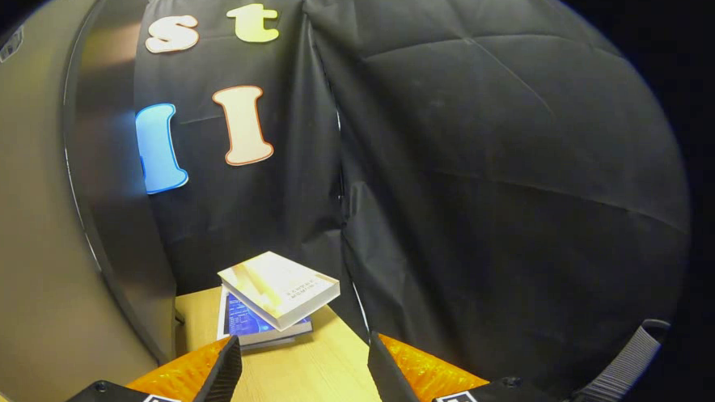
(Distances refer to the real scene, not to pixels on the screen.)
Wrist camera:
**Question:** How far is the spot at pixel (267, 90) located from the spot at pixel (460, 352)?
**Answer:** 1097 millimetres

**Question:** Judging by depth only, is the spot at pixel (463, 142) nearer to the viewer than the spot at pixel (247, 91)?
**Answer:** Yes

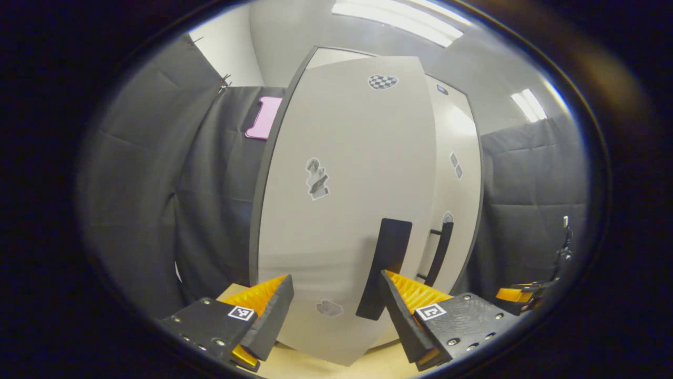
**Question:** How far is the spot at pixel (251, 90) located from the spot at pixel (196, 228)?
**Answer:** 1082 millimetres

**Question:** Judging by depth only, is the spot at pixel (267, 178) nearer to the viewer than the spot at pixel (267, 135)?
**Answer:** Yes

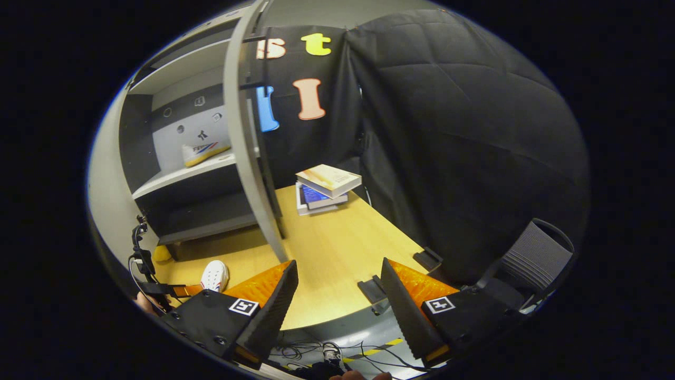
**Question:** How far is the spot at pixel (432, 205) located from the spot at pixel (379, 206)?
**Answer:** 379 millimetres

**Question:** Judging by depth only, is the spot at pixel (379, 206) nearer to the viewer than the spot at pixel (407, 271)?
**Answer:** No

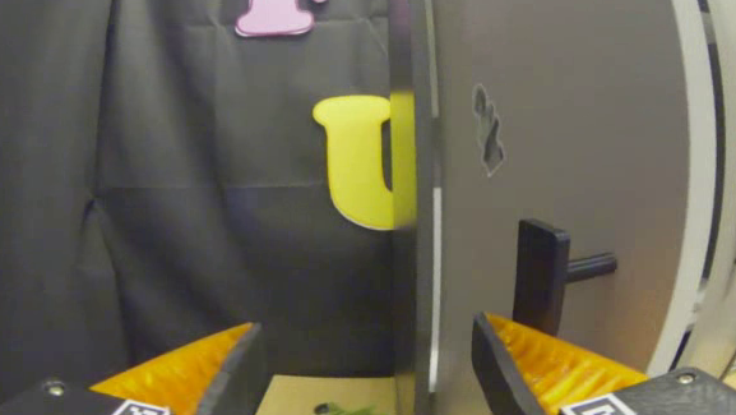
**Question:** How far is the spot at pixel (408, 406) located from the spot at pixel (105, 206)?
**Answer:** 889 millimetres

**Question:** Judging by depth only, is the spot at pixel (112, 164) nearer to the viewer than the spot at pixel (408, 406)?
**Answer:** No

